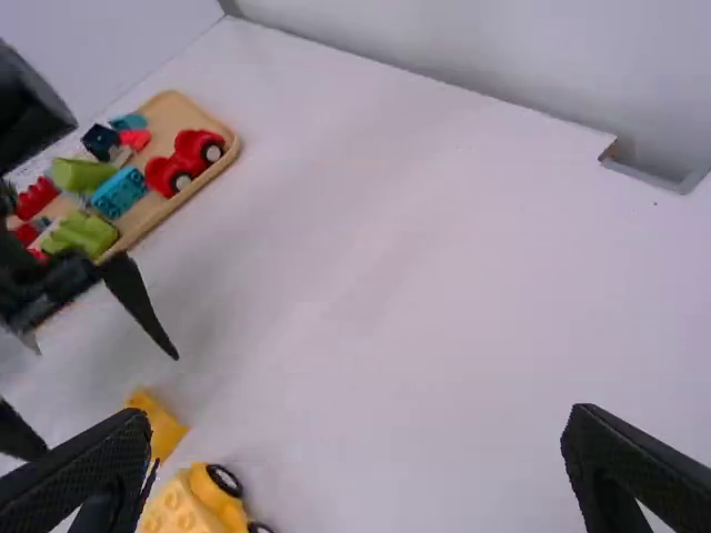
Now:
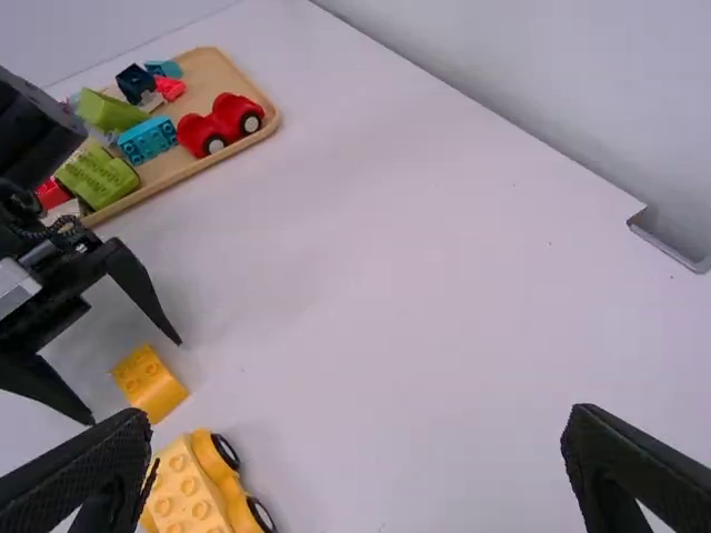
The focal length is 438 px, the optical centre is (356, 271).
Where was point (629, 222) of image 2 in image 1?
[601, 158]
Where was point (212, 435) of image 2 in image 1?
[209, 468]
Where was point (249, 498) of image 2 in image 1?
[251, 523]
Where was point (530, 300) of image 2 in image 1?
[510, 262]
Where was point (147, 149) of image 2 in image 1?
[121, 201]
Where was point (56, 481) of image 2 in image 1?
on the gripper
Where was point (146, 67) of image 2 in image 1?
[109, 124]
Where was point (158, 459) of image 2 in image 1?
[155, 500]
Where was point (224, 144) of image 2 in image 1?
[191, 179]
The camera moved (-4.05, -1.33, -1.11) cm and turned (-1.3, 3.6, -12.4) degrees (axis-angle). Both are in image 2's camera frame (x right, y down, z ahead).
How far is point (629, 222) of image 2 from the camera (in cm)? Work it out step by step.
Same point in image 1: (601, 158)
Lens distortion: small
Corrected for the turn = (601, 158) rotated by (1.3, -3.6, 12.4) degrees = (586, 202)
Shift in x = 586 - 629 = -43 px
Pixels from centre = 586 - 356 = 230 px
Depth = (focal length * move right - pixels from centre * move ahead) / shift = (438 * (-4.05) - 230 * (-1.11)) / (-43) = (-1773.9 - (-255.3)) / (-43) = -1518.6 / (-43) = 35.3 cm
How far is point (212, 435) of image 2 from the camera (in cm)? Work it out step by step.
Same point in image 1: (209, 468)
Lens distortion: small
Corrected for the turn = (209, 468) rotated by (1.3, -3.6, 12.4) degrees = (140, 422)
Shift in x = 140 - 212 = -72 px
Pixels from centre = 140 - 356 = -216 px
Depth = (focal length * move right - pixels from centre * move ahead) / shift = (438 * (-4.05) - (-216) * (-1.11)) / (-72) = (-1773.9 - 239.76) / (-72) = -2013.66 / (-72) = 28.0 cm
